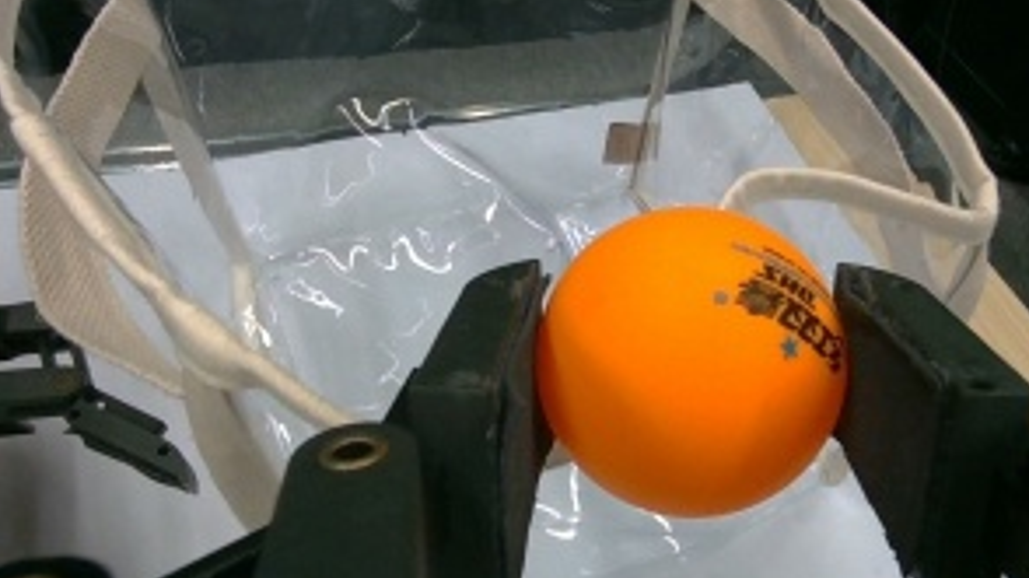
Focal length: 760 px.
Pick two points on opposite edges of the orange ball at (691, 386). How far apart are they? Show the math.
True size ≈ 3.8 cm
Opposite edges: (691, 208), (691, 516)
Size in pixels = 516 - 208 = 308 px
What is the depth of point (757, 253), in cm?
9.2
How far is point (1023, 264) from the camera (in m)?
1.412
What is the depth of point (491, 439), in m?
0.071
